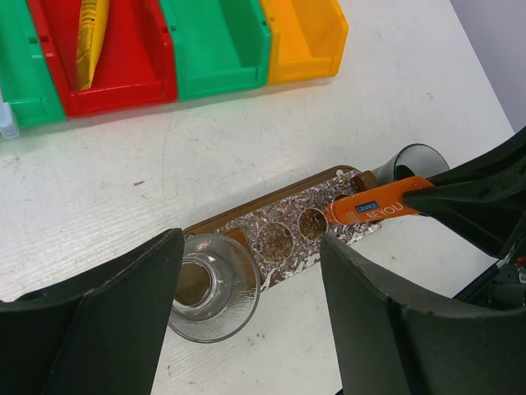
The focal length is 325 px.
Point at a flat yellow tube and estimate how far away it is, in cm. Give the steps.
Pixel: (90, 37)
Opposite edges: (78, 43), (102, 46)
Apparent size = sqrt((102 - 78)^2 + (46 - 43)^2) = 24 px
Actual size: about 2.5 cm
Distance = focal length * actual size / apparent size = 325 * 2.5 / 24 = 33.9 cm
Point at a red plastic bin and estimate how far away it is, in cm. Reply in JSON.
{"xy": [123, 90], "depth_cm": 34.8}
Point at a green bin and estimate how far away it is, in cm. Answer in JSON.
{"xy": [25, 116], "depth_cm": 31.9}
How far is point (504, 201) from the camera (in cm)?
19.0
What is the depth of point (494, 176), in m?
0.197
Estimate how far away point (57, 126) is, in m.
0.358
